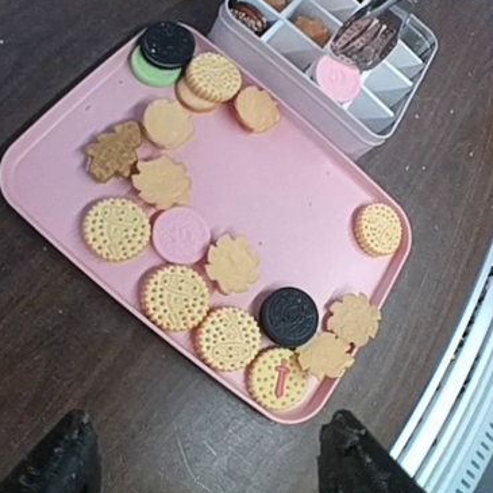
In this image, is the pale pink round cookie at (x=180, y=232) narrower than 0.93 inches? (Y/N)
N.

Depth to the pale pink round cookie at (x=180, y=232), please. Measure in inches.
13.1 inches.

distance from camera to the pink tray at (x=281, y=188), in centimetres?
37.4 centimetres.

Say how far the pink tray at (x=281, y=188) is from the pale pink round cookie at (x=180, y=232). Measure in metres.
0.097 metres.

